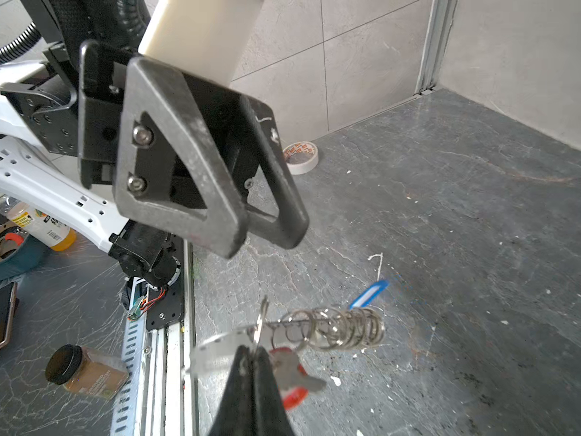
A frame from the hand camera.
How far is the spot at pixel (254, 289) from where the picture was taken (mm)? Roughly 420 mm.
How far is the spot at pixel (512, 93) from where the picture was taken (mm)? Roughly 582 mm.
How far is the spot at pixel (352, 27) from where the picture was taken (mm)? Roughly 600 mm.
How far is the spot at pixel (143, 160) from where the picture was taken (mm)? Roughly 100 mm.
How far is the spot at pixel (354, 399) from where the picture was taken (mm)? Roughly 312 mm.
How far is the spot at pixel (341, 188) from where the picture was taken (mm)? Roughly 535 mm.
